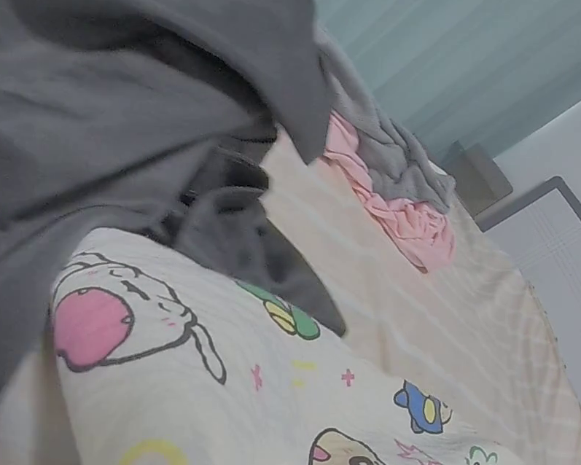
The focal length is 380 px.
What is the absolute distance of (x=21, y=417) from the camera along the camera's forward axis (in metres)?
0.076

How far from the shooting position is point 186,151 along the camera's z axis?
133 millimetres

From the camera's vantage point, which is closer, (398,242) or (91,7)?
(91,7)

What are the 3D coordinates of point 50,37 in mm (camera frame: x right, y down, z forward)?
(-68, -65, 100)

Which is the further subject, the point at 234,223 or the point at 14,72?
the point at 234,223

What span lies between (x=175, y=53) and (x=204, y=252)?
2.80 inches

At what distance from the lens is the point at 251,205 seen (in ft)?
0.585

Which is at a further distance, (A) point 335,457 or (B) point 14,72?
(A) point 335,457

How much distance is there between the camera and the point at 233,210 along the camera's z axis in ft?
0.537

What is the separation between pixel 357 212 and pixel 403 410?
29.4 centimetres

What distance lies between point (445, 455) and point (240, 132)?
6.89 inches

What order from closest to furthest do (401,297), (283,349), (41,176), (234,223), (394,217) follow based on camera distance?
(41,176) → (283,349) → (234,223) → (401,297) → (394,217)

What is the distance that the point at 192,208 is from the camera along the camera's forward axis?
13.8 centimetres

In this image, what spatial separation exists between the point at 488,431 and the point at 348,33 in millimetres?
1328

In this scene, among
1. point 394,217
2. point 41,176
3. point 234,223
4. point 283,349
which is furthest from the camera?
point 394,217

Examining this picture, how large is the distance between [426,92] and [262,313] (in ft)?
5.477

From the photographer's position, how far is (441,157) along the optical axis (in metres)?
1.904

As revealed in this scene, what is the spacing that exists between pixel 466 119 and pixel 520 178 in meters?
0.347

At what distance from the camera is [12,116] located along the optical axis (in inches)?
3.29

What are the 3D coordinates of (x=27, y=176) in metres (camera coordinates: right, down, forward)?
(-0.066, -0.018, 0.085)

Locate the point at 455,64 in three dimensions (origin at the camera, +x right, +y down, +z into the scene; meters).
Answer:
(0.660, -0.672, 1.491)

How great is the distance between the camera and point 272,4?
0.543 feet

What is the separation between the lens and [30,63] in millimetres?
94
